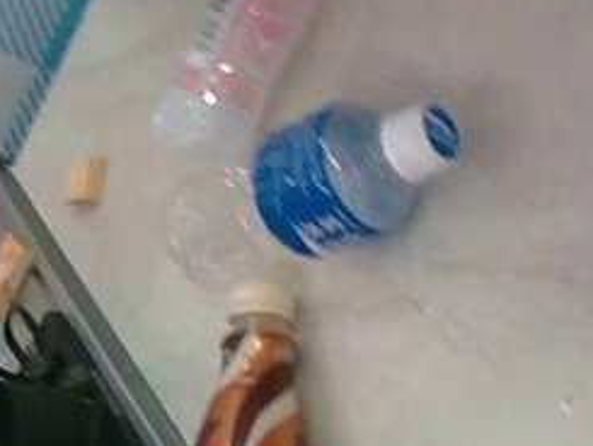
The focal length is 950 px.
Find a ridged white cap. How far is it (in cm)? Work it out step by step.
Location: (419, 136)
Endpoints: (388, 156), (453, 124)
Size in the image = √((453 - 388)² + (156 - 124)²) = 72 px
Actual size ≈ 3.1 cm
Distance = focal length × actual size / size in the image = 950 × 3.1 / 72 = 40.9 cm
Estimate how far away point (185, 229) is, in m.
0.572
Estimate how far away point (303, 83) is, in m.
0.526
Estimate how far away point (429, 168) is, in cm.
40.0
